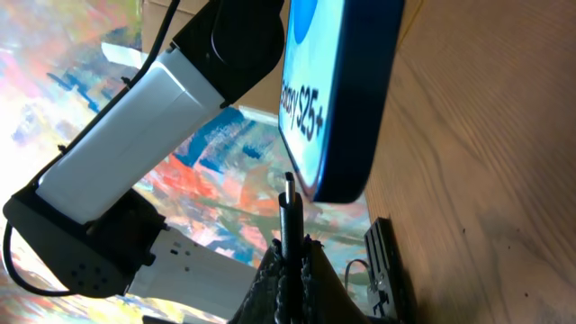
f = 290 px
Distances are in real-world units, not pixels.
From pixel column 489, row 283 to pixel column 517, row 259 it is 0.042 m.
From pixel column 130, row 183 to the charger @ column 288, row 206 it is 0.209 m.
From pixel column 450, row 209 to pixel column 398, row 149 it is 0.200 m.
